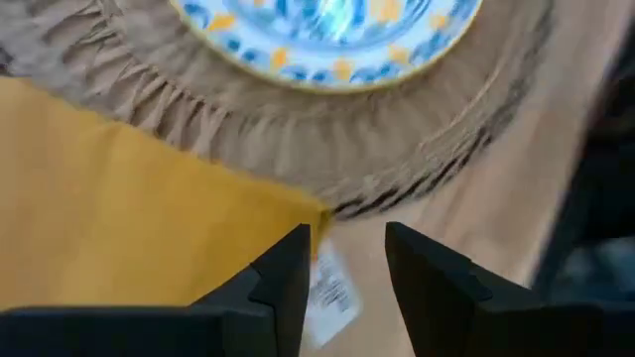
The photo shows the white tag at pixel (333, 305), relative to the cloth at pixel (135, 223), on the right.
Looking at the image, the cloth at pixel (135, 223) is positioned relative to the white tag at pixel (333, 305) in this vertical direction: up.
